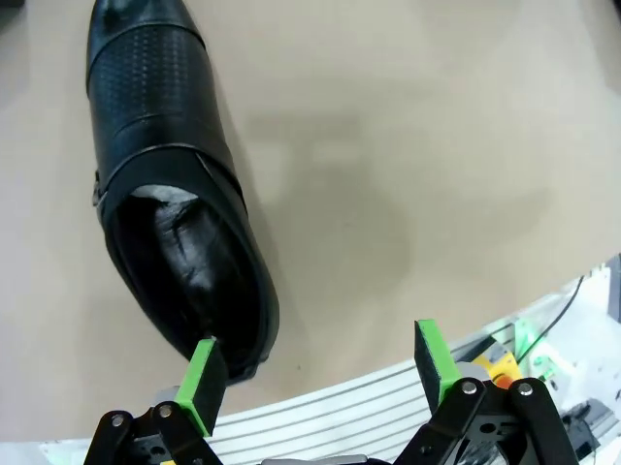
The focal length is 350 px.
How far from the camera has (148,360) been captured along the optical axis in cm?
25.5

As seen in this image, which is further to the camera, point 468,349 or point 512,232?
point 468,349

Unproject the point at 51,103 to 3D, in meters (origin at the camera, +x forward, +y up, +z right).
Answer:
(0.199, 0.101, -0.196)

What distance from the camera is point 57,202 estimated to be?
0.713 feet

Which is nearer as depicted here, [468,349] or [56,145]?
[56,145]

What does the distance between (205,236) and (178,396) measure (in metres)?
0.08

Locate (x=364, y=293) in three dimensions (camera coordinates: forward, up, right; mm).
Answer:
(267, -43, 40)

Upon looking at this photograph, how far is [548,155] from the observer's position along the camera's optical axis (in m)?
0.26

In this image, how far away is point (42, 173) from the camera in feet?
0.69

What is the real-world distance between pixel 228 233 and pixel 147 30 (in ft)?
0.42

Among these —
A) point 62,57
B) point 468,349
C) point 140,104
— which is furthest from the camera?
point 468,349

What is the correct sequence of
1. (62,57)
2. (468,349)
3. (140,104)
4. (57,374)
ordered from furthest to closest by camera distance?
1. (468,349)
2. (57,374)
3. (62,57)
4. (140,104)

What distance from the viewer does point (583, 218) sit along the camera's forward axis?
28.6 cm

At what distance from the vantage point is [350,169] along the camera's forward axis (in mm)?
243

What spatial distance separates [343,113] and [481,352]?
390 millimetres

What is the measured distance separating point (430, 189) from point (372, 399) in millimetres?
332

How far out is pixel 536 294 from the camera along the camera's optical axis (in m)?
0.30

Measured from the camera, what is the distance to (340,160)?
241 mm

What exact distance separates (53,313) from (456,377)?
0.30 meters

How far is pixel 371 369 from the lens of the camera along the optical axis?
11.22 inches

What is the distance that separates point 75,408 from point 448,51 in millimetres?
456

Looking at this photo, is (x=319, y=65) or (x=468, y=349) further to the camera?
(x=468, y=349)

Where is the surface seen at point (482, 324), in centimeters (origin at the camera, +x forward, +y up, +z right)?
(29.3, -8.0, 15.7)
